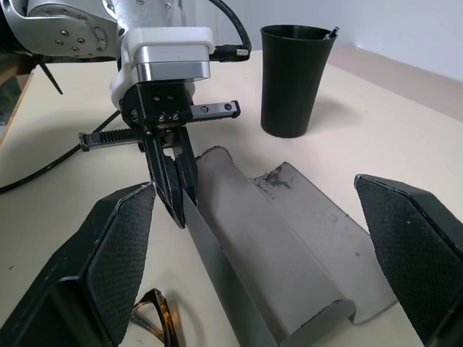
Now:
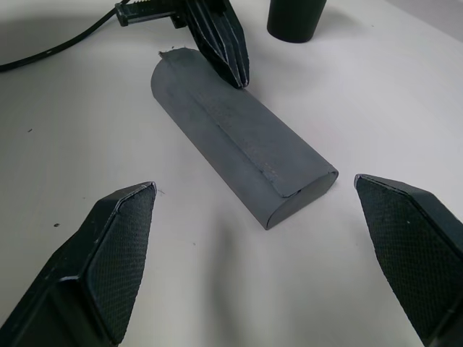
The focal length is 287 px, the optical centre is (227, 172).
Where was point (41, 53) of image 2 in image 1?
[41, 170]
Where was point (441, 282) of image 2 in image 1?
on the gripper
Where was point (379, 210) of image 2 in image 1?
on the gripper
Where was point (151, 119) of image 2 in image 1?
hidden
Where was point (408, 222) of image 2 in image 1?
on the gripper
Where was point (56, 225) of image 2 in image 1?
out of view
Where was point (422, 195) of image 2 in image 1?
on the gripper
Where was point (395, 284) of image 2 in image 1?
on the gripper
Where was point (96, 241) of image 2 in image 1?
on the gripper
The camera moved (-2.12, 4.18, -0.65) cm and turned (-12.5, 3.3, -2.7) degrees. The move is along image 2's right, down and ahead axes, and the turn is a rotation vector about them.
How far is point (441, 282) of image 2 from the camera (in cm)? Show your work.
Match in image 1: it moves with the camera, so can't triangulate
Estimated depth ~ 6.2 cm
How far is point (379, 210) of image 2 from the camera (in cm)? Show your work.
Match in image 1: it moves with the camera, so can't triangulate
Estimated depth ~ 8.7 cm
